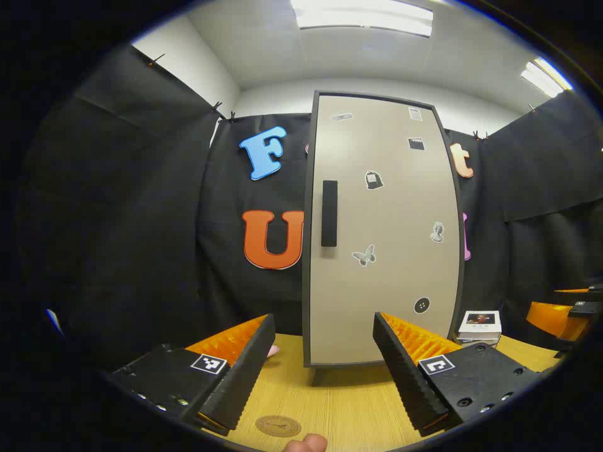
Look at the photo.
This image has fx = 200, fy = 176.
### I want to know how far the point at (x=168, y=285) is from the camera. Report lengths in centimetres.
Maybe 68.5 cm.

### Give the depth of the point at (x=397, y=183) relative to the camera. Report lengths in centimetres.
38.3 cm from the camera.

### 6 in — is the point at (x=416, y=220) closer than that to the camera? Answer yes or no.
no

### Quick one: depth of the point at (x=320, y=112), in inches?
16.9 in from the camera.

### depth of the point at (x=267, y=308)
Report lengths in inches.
Around 32.1 in.

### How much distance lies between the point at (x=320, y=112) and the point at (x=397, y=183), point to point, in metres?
They're about 0.280 m apart.

